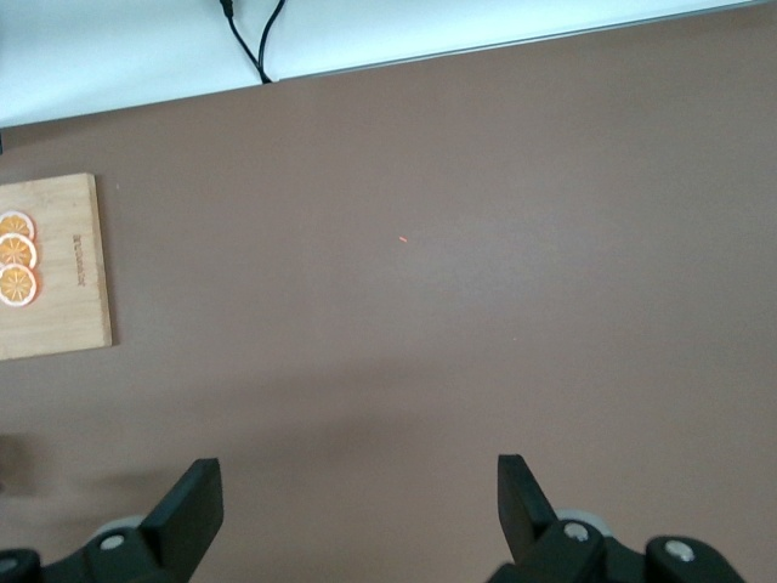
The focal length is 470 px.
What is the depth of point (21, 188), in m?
0.650
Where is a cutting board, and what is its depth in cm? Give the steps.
Position in the image: (66, 318)
Endpoints: (37, 180), (56, 352)
Apparent span = sqrt((56 - 37)^2 + (352 - 180)^2) = 173 px
True span ≈ 24.3 cm
Distance = focal length * true span / apparent span = 470 * 24.3 / 173 = 66.0 cm
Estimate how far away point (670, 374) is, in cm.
60.8
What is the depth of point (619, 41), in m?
0.628
